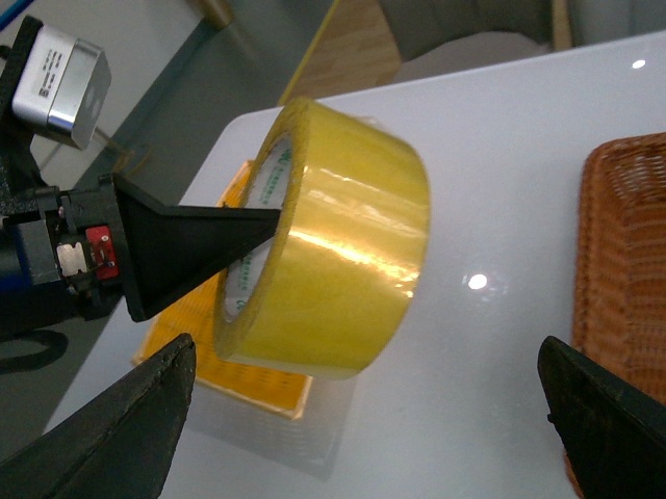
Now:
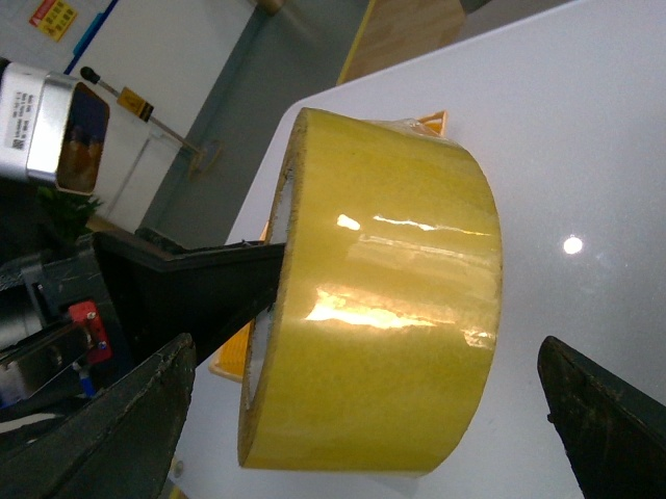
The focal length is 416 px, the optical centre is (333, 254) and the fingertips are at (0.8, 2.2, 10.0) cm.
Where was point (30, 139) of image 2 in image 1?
[56, 91]
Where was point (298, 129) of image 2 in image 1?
[291, 112]
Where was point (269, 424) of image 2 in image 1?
[268, 311]
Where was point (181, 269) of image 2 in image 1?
[177, 215]
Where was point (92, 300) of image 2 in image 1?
[107, 226]
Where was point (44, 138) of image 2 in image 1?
[67, 92]
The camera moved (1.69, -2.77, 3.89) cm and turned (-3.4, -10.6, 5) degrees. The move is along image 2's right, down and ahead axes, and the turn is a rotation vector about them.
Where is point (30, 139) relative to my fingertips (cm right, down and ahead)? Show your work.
In image 1: (56, 91)
Lens distortion: small
With the camera's turn undone = (56, 91) rotated by (3.4, 10.6, -5) degrees = (139, 100)
Shift in x = 139 - 30 = 109 px
Pixels from centre = 139 - 333 = -194 px
Depth = (focal length * move right - pixels from centre * move ahead) / shift = (416 * 1.69 - (-194) * 3.89) / 109 = (703.04 - (-754.66)) / 109 = 1457.7 / 109 = 13.4 cm
Right of the camera = (x - centre x) * depth / focal length = (30 - 333) * 13.4 / 416 = -9.8 cm
Down from the camera = (y - centre y) * depth / focal length = (139 - 254) * 13.4 / 416 = -3.7 cm
Offset = (right, down, depth) - fingertips = (-9.8, -3.7, 13.4) - (0.8, 2.2, 10.0) = (-10.6, -5.9, 3.4) cm
Between the fingers? no
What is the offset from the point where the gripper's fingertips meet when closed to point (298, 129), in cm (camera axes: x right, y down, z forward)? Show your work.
In image 1: (291, 112)
Lens distortion: small
With the camera's turn undone = (291, 112) rotated by (3.4, 10.6, -5) degrees = (354, 85)
Shift in x = 354 - 298 = 56 px
Pixels from centre = 354 - 333 = 21 px
Depth = (focal length * move right - pixels from centre * move ahead) / shift = (416 * 1.69 - 21 * 3.89) / 56 = (703.04 - 81.69) / 56 = 621.35 / 56 = 11.1 cm
Right of the camera = (x - centre x) * depth / focal length = (298 - 333) * 11.1 / 416 = -0.9 cm
Down from the camera = (y - centre y) * depth / focal length = (129 - 254) * 11.1 / 416 = -3.3 cm
Offset = (right, down, depth) - fingertips = (-0.9, -3.3, 11.1) - (0.8, 2.2, 10.0) = (-1.7, -5.5, 1.1) cm
Between the fingers? no
